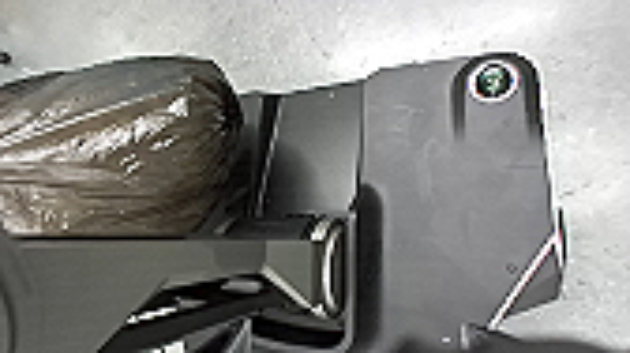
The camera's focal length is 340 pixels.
(1) How far into the scene is the trash bag at x=121, y=152, counting from the camera?
Solution: 372 millimetres.
(2) How much distance separates the camera from point x=436, y=313?
Solution: 393 millimetres.
(3) between point x=328, y=279 and point x=294, y=212 which is further from camera
Solution: Point x=294, y=212.
